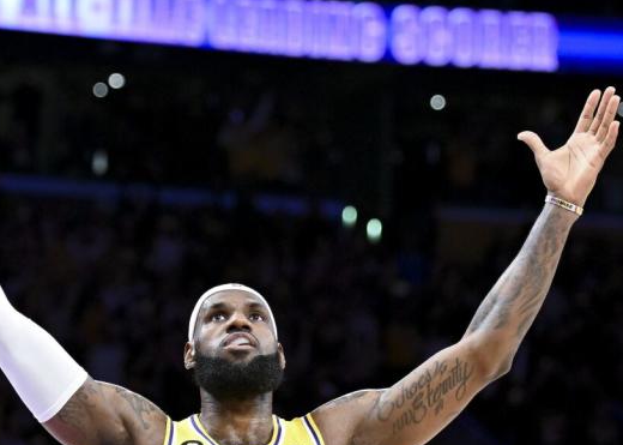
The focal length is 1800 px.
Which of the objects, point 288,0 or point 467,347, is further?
point 288,0

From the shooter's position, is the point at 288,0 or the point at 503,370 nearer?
the point at 503,370

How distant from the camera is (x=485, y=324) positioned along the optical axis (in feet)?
18.4

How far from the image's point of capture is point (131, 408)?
542 centimetres

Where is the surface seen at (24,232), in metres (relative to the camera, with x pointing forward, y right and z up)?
(19.63, -3.15, -0.11)

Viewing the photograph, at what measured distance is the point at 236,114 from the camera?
968 inches

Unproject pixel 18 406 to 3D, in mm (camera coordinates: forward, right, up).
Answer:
(17410, -2850, -1785)

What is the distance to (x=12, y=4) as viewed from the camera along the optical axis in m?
22.2

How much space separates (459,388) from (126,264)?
1467 centimetres

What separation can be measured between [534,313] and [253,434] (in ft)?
3.15

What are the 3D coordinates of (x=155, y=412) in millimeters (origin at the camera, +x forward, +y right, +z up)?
(5486, -478, -579)

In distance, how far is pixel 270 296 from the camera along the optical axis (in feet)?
65.7

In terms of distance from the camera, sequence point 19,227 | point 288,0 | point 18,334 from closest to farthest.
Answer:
point 18,334 < point 19,227 < point 288,0

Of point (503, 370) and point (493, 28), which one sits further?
point (493, 28)

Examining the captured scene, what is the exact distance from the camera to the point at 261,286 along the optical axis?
20.2 meters

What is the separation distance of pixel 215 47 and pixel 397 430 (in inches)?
706

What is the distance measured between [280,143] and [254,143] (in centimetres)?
37

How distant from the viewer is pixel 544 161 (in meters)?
5.73

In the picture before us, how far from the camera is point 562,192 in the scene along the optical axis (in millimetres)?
5698

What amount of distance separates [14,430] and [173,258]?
404 centimetres

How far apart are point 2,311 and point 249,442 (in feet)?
2.80

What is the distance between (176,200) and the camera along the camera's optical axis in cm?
2321

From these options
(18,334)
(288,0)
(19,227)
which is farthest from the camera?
(288,0)
